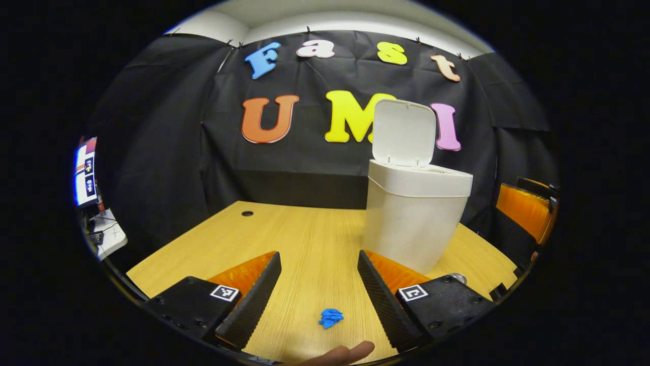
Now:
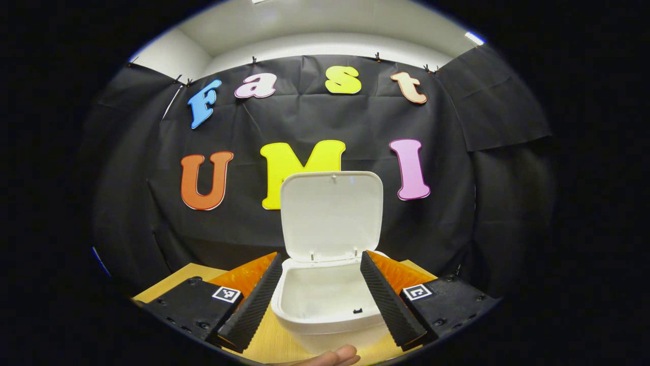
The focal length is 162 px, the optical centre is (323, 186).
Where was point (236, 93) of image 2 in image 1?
[298, 53]
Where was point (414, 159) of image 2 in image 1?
[449, 120]
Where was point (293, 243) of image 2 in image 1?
[377, 148]
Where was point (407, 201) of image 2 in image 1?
[443, 150]
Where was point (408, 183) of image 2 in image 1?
[444, 137]
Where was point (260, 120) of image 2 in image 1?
[324, 73]
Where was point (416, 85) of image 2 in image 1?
[451, 67]
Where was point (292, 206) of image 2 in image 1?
[380, 120]
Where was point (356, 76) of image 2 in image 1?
[402, 52]
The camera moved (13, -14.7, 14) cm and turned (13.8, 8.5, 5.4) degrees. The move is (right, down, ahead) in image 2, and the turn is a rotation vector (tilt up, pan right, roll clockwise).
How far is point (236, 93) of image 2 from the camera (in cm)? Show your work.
Same point in image 1: (298, 53)
Lens distortion: too large to triangulate
Depth ≈ 64.5 cm
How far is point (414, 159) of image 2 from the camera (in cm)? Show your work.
Same point in image 1: (449, 120)
Lens distortion: too large to triangulate
Depth ≈ 64.2 cm
